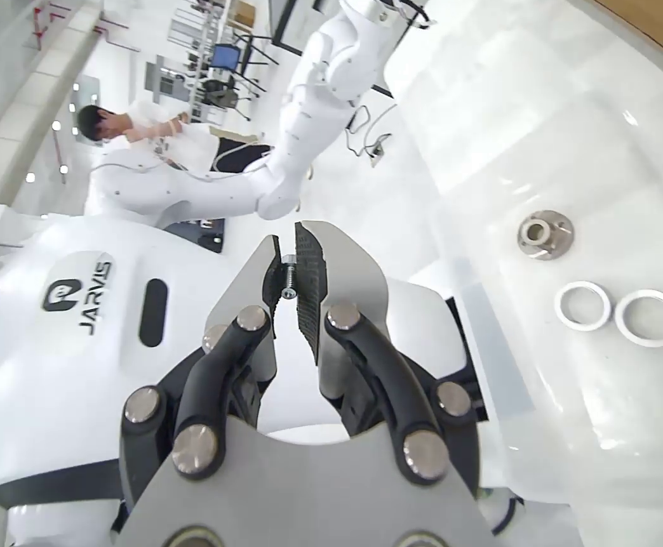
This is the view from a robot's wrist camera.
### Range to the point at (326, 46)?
Roughly 37.7 centimeters from the viewpoint.

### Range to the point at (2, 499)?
Roughly 21.3 centimeters from the viewpoint.

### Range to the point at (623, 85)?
Roughly 28.5 centimeters from the viewpoint.

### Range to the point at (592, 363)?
Roughly 30.5 centimeters from the viewpoint.

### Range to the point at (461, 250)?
Roughly 45.3 centimeters from the viewpoint.

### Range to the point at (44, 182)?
Roughly 403.9 centimeters from the viewpoint.

